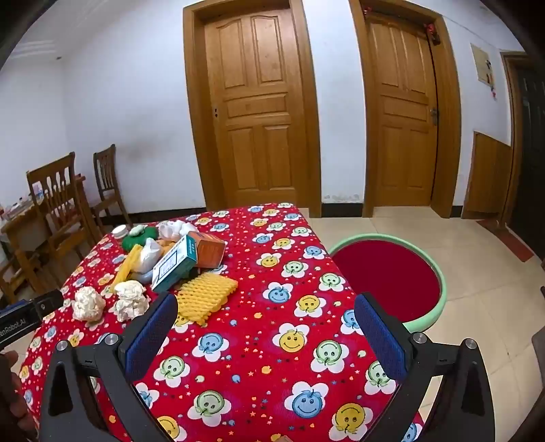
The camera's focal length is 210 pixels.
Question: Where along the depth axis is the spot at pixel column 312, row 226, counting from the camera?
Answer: Around 158.7 cm.

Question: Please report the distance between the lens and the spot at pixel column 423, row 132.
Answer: Around 137.3 cm.

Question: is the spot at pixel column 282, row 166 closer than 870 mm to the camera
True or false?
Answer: False.

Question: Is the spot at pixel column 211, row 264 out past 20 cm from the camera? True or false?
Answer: True.

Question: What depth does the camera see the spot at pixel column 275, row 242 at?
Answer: Around 37.5 cm.

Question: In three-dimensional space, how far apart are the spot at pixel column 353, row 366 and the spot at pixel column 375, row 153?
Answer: Around 158.8 cm.

